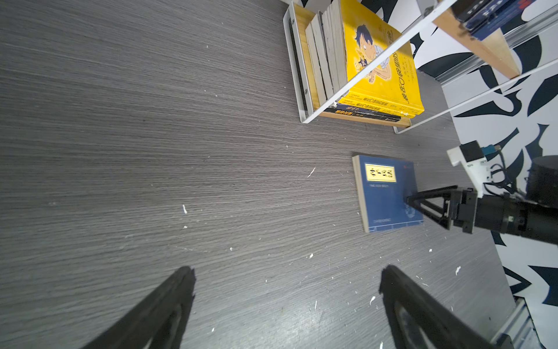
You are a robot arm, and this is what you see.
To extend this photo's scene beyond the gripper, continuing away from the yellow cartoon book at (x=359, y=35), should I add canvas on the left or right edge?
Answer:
Left.
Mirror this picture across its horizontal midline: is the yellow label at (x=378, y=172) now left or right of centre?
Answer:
Right.
